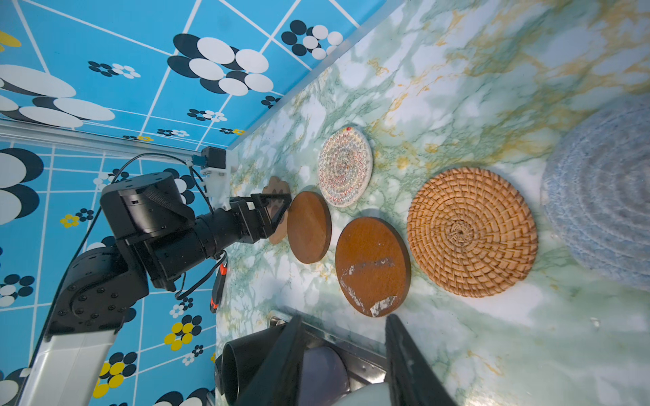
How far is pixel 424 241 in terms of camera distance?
229 mm

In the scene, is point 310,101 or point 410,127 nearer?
point 410,127

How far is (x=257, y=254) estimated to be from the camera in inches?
20.31

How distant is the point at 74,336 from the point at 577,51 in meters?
0.514

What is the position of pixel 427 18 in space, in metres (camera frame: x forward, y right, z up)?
(0.242, 0.090, 0.179)

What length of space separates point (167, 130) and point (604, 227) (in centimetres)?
84.7

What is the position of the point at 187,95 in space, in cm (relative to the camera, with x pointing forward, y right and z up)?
(49.1, -34.1, 20.8)

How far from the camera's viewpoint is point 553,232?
0.164 m

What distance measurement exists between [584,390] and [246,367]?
1.199 ft

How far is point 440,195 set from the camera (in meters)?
0.218

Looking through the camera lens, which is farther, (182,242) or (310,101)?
(310,101)

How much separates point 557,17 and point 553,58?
1.11 inches

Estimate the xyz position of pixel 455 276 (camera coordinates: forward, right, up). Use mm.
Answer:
(206, 102, -68)

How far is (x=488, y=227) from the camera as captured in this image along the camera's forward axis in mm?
190

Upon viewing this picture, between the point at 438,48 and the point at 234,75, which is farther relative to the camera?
the point at 234,75

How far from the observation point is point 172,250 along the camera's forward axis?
0.287 metres

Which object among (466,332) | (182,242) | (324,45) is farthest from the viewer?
(324,45)

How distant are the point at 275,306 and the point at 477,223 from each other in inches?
15.62

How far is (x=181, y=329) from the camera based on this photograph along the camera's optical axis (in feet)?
2.337

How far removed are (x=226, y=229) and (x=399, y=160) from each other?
26.5 centimetres

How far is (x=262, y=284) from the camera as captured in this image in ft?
1.604

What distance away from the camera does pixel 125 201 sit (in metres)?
0.248

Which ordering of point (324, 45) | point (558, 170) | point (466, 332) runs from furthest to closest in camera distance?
point (324, 45) > point (466, 332) > point (558, 170)
